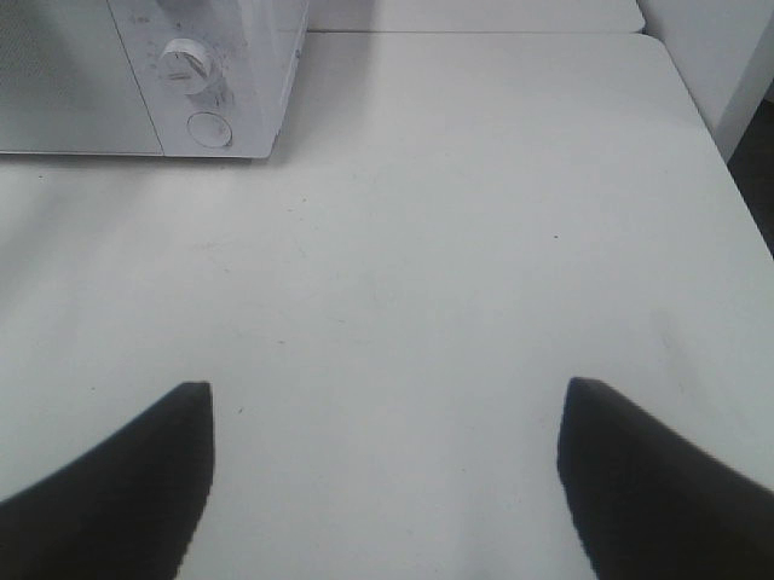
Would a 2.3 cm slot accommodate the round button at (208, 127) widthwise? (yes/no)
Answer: no
